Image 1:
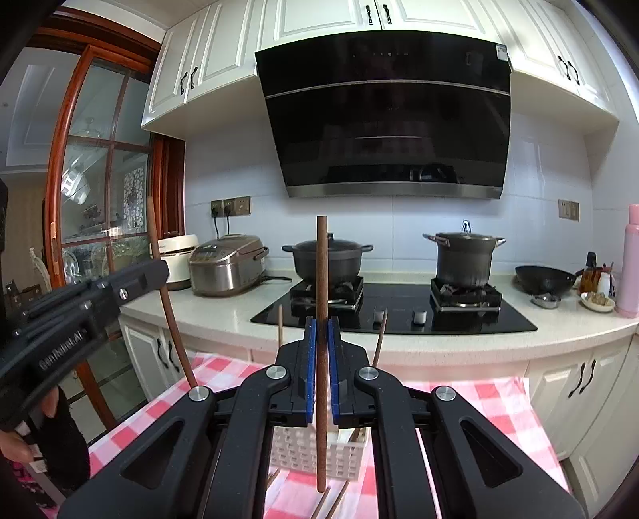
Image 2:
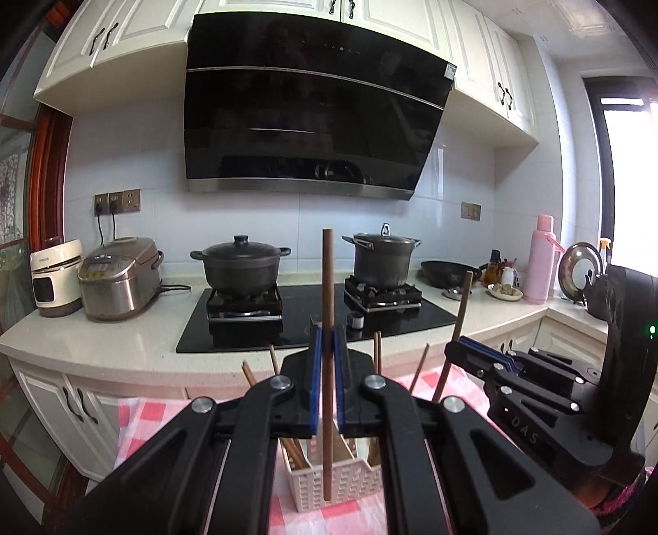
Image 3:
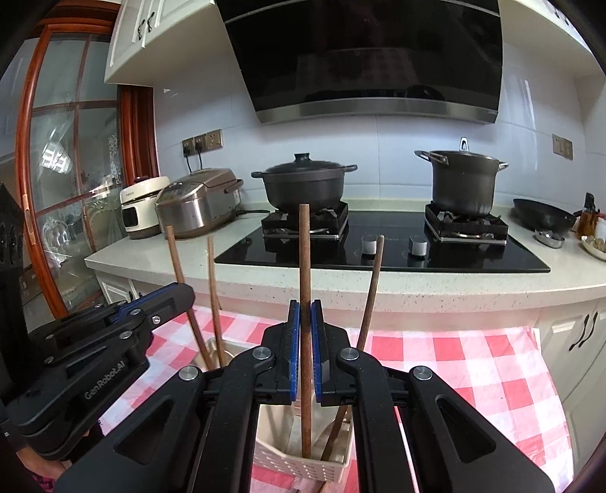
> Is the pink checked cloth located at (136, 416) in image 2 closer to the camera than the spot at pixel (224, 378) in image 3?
No
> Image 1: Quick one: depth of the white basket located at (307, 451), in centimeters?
25.7 centimeters
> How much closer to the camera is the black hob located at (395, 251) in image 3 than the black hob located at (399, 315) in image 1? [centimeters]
17.6 centimeters
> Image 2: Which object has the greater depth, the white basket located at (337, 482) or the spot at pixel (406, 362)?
The spot at pixel (406, 362)
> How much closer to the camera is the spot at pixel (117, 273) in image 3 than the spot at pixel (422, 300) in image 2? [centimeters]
28.6 centimeters
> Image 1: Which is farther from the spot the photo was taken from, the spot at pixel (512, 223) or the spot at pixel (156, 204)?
The spot at pixel (156, 204)
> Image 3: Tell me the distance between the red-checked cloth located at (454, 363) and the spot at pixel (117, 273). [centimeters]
92.4 centimeters
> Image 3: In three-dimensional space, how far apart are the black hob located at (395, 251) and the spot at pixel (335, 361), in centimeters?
45.0 centimeters
